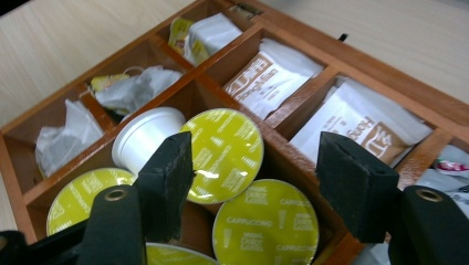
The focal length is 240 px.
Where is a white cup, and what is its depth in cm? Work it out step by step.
Pixel: (158, 123)
Endpoints: (117, 165), (172, 108)
Size in pixels = √((172 - 117)² + (165 - 108)²) = 79 px
Real size ≈ 5.0 cm
Distance = focal length · real size / size in pixels = 240 · 5.0 / 79 = 15.2 cm
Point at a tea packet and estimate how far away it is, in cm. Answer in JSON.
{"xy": [280, 69], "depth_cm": 16.9}
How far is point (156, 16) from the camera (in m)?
0.286
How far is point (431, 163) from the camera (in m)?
0.111
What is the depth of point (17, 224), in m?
0.125
